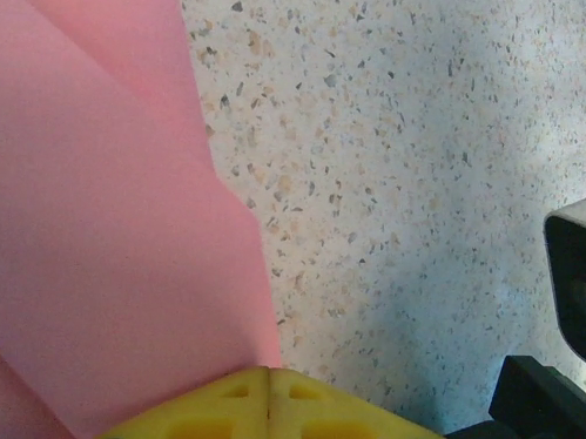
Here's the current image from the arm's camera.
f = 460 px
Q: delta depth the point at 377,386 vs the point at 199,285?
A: ~5.8 cm
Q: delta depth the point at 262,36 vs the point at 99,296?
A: ~4.0 cm
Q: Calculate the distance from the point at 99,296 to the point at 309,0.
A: ~9.2 cm
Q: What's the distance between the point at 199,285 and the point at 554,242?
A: ~8.6 cm
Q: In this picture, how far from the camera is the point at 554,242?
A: ~11.2 cm
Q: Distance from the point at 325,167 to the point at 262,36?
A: ~3.7 cm
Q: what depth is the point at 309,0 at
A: ~12.0 cm
